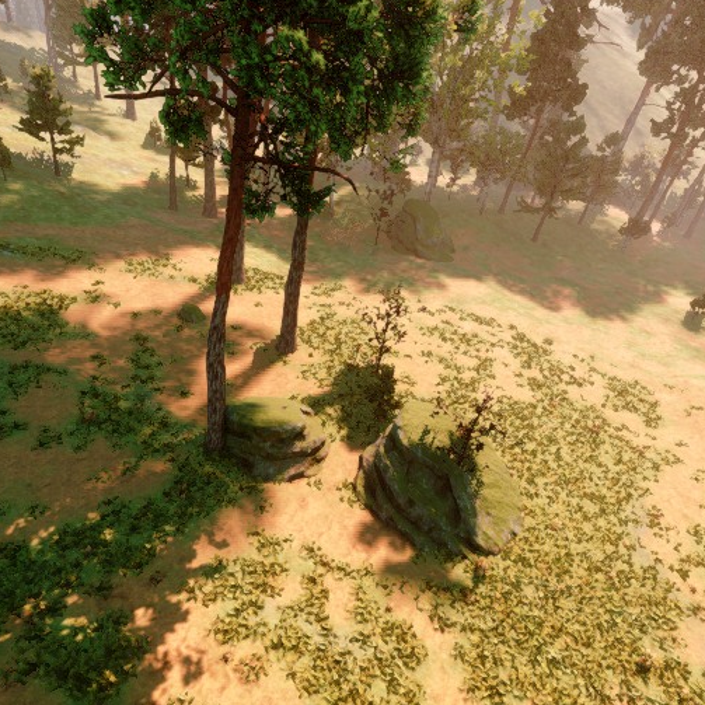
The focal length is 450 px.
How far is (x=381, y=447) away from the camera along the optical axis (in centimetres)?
2033

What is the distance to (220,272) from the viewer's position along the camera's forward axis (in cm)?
1740

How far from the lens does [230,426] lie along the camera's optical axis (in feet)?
66.9

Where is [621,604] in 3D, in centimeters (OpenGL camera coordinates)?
(1076, -1010, -1742)

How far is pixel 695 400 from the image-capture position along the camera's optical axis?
30.3 meters

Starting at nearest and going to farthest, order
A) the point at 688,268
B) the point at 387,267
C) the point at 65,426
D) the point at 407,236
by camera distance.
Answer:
1. the point at 65,426
2. the point at 387,267
3. the point at 407,236
4. the point at 688,268

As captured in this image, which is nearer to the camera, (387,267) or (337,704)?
(337,704)

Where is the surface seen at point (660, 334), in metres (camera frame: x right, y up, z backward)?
(28.74, 1.62, -41.86)

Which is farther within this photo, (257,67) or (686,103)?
(686,103)

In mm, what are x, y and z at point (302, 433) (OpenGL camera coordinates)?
(-2320, -3782, -20528)

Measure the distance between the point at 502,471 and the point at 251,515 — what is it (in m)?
11.7

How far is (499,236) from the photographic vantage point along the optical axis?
187 feet

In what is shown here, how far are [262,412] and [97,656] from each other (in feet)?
34.1

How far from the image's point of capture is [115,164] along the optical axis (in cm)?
5049

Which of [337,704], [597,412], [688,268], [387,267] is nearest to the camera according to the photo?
[337,704]

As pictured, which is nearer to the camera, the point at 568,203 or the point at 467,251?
the point at 467,251

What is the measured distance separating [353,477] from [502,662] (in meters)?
9.20

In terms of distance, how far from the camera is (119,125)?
63.9 m

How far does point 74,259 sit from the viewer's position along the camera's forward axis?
3226cm

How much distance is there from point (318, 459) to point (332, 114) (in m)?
15.3

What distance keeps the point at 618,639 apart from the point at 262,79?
21485mm

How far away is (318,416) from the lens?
24309 millimetres

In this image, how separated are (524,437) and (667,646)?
1116 cm
